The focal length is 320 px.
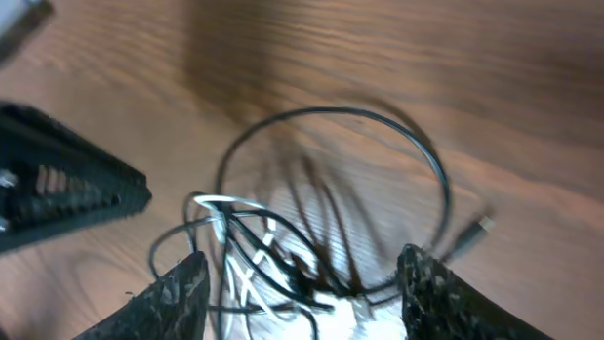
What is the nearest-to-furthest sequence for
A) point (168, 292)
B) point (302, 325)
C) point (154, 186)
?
point (168, 292), point (302, 325), point (154, 186)

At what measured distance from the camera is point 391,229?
0.223 metres

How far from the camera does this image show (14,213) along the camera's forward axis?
0.143m

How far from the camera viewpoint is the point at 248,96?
0.272m

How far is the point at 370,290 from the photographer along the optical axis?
0.747 ft

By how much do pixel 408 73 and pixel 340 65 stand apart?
1.99 inches

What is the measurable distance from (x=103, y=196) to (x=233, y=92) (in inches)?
5.66

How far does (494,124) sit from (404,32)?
8.6 cm

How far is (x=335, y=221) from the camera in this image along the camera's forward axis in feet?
0.785

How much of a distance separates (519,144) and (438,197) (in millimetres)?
57

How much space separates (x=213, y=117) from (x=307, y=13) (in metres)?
0.121

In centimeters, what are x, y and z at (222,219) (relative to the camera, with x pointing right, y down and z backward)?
(-6.9, 4.3, -27.6)

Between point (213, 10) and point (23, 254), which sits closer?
point (213, 10)

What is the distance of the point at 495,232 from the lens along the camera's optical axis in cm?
19.7

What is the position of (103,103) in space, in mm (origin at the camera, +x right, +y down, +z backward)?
(-224, -76, -350)

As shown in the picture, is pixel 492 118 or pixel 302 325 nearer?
pixel 492 118

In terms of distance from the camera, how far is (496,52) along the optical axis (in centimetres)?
19.8

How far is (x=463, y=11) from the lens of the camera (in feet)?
0.675

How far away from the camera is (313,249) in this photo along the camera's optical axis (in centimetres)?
24.5

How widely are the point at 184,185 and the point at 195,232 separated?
4.6 cm

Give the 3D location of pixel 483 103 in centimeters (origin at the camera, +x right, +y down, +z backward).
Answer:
(11.5, -4.2, -20.1)

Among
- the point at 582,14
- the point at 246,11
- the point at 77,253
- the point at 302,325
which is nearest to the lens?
the point at 582,14

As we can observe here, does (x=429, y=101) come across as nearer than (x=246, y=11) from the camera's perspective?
Yes
